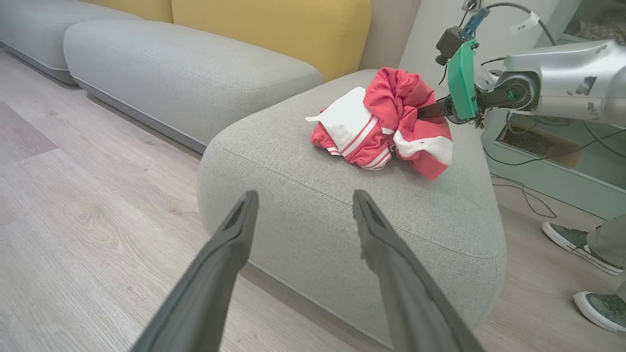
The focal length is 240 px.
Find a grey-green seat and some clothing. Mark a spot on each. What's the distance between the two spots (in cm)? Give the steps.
Grey-green seat: at (313, 186), depth: about 37.2 cm
Clothing: at (386, 127), depth: about 36.5 cm
Gap in the image plane: about 14.2 cm
Depth gap = 37.2 - 36.5 = 0.7 cm
Total distance = sqrt(gap in the image plane^2 + depth gap^2) = sqrt(14.2^2 + 0.7^2) = 14.2 cm
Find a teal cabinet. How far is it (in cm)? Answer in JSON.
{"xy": [552, 171], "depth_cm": 114.7}
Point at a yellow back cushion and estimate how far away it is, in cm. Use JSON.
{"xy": [274, 29], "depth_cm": 115.2}
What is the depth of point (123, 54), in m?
0.874
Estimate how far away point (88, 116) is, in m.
1.039
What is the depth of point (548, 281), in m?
0.730
